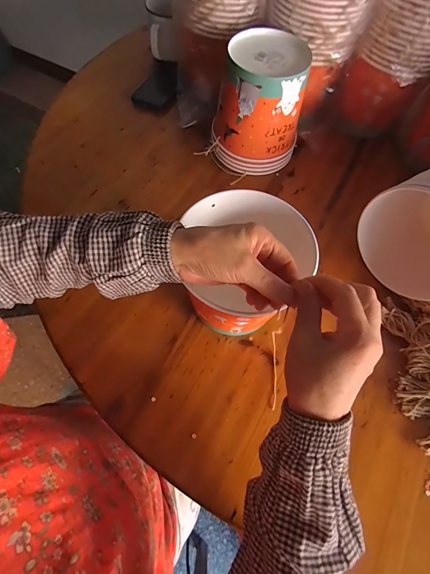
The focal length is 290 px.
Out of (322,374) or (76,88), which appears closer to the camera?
(322,374)

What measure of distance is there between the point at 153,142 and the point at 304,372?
21.13 inches

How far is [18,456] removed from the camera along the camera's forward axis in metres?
0.250

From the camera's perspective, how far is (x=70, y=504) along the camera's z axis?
26.2 cm

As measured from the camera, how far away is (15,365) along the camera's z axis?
110.9 cm

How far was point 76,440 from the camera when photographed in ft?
1.084

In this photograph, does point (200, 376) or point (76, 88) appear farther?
point (76, 88)

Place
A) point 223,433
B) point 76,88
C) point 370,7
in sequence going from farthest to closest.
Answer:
point 76,88
point 370,7
point 223,433

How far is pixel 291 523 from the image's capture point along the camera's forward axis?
223 millimetres

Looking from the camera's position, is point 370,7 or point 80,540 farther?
point 370,7

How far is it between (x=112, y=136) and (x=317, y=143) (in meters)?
0.420

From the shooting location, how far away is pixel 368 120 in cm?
57.2

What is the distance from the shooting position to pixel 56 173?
548 millimetres

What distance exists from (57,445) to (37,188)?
46.6 centimetres

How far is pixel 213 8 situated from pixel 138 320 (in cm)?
51.6

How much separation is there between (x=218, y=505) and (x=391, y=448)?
0.739ft

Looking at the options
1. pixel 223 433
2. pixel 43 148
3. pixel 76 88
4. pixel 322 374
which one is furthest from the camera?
pixel 76 88

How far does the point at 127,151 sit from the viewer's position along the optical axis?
0.563m

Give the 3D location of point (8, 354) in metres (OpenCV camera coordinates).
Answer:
(-0.227, 0.074, 0.317)

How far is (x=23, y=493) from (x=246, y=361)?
0.269 metres

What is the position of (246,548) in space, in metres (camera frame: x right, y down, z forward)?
(0.029, 0.236, 0.260)

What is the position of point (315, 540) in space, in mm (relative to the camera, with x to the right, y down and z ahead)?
(75, 188, 214)

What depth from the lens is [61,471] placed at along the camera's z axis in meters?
0.280
